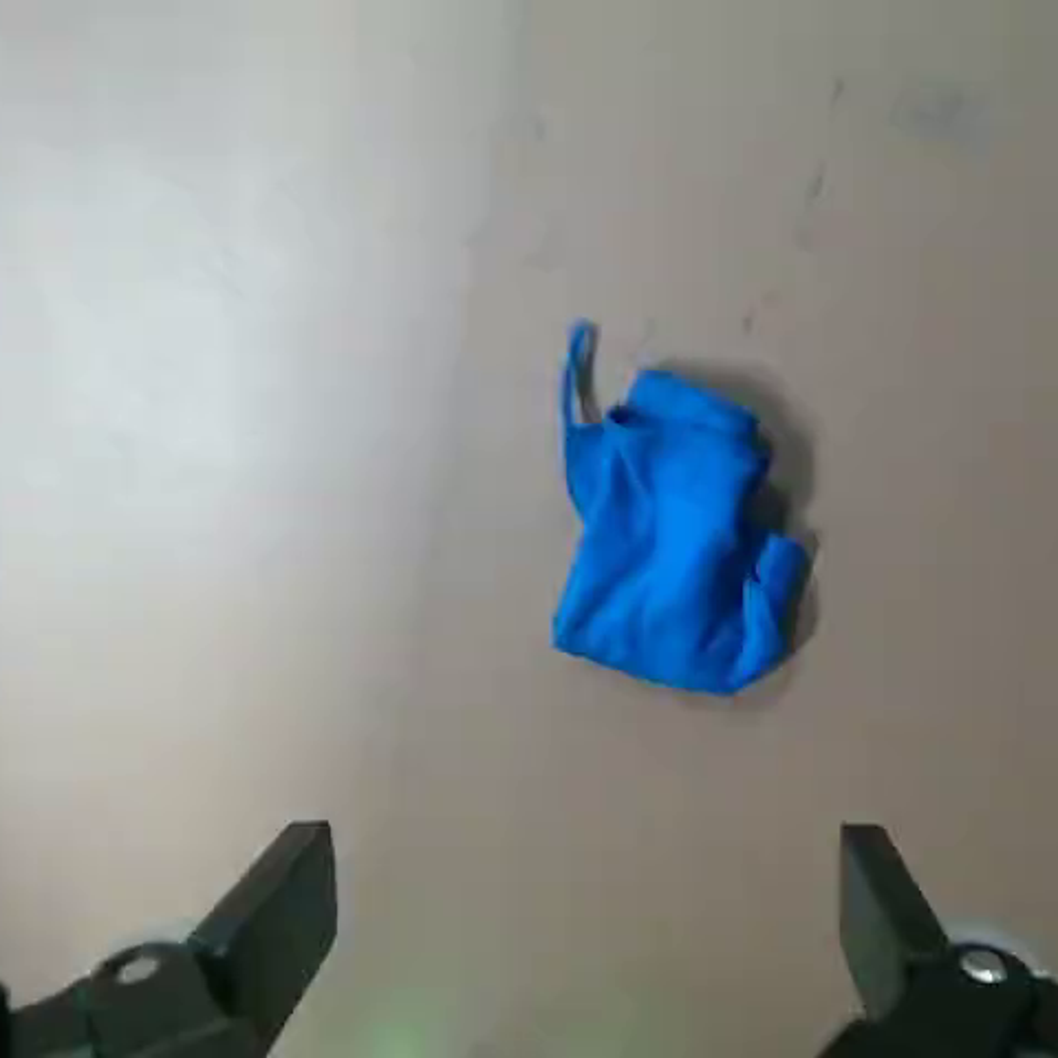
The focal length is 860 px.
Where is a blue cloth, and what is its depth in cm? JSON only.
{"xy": [677, 594], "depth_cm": 38.3}
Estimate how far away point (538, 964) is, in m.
0.513
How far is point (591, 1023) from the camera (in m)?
0.525
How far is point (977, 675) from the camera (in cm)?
41.8
